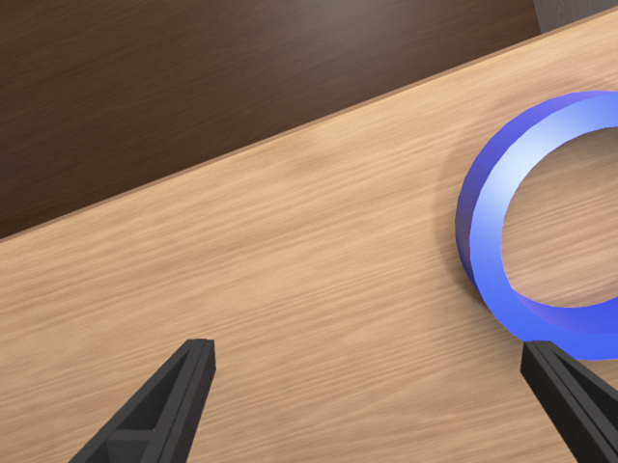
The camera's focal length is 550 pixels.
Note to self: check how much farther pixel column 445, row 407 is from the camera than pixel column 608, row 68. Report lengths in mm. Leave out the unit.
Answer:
40
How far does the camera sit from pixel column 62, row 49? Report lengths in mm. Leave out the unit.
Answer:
1001
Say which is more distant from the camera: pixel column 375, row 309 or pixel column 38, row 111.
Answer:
pixel column 38, row 111
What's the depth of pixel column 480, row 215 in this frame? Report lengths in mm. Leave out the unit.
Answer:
193
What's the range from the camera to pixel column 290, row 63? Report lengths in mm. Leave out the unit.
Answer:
993
